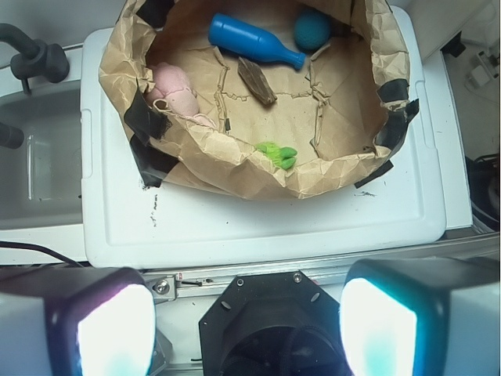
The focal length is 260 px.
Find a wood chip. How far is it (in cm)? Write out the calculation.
Location: (257, 81)
Edges: (246, 87), (264, 75)
Size in pixels = sqrt((264 - 246)^2 + (87 - 75)^2) = 22 px
Physical size: about 2.5 cm
Distance from the camera = focal length * physical size / size in pixels = 260 * 2.5 / 22 = 29.5 cm
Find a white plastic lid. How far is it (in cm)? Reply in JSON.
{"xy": [235, 226], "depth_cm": 28.8}
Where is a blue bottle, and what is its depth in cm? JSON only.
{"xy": [252, 41], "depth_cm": 27.6}
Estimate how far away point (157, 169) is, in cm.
24.7
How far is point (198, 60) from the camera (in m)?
0.30
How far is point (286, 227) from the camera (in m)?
0.29
